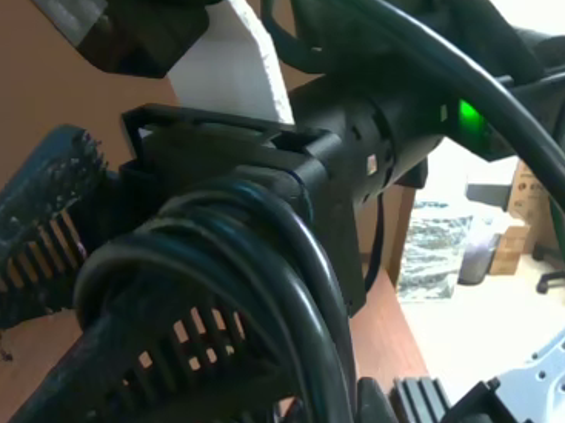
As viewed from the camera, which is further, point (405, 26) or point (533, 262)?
point (533, 262)

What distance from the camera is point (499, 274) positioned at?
241.3 cm

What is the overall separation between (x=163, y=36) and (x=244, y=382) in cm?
9.6

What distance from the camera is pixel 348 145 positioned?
0.182 metres

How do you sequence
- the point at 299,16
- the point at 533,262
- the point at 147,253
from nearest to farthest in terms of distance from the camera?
the point at 147,253 < the point at 299,16 < the point at 533,262

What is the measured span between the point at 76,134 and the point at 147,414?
0.104m

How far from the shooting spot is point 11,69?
31.07 inches

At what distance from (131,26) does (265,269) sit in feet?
0.297

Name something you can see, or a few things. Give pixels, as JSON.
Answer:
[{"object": "cord", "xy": [296, 303]}]

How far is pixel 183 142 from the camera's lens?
158mm

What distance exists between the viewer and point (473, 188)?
8.031 ft

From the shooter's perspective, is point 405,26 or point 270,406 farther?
point 270,406

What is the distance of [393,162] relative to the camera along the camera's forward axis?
0.204 m

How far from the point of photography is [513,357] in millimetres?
1874

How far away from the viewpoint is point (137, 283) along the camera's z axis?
0.114 meters

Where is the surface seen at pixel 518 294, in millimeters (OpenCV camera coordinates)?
(1146, 405, 2296)

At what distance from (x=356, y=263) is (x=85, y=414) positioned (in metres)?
0.088

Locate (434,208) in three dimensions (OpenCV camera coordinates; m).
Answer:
(0.648, -0.014, 2.065)
